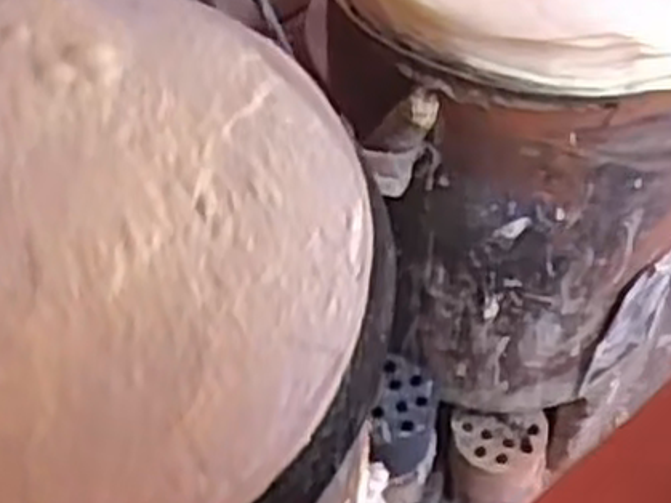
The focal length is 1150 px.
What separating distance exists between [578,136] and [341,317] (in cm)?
36.1

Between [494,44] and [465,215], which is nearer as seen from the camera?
[494,44]

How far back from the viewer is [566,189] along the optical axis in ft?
3.013

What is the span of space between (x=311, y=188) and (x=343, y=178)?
0.059 ft

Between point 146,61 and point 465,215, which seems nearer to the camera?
point 146,61

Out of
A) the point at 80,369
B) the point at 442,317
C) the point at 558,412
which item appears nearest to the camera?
the point at 80,369

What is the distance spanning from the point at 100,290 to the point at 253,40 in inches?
7.49

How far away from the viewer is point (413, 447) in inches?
45.27

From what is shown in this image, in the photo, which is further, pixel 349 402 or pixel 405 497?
pixel 405 497

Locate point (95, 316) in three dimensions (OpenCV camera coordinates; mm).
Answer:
(-116, 31, 565)

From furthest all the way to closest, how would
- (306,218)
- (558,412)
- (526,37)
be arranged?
(558,412)
(526,37)
(306,218)

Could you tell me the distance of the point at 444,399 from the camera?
4.049ft

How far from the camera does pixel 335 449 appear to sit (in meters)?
0.549

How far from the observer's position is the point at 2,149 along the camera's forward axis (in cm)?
62.8

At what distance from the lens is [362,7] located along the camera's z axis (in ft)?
2.948

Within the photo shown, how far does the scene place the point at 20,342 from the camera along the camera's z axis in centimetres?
55.9

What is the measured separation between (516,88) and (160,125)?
0.300 m

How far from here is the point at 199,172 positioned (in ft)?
2.037

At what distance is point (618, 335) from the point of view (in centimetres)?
117.6

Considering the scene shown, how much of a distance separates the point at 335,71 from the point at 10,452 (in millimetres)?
561

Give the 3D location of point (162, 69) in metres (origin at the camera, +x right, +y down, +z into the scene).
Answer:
(-0.100, -0.105, 0.667)

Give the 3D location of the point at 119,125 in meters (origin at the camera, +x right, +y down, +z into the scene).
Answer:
(-0.119, -0.070, 0.640)

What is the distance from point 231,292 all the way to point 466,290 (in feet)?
1.705
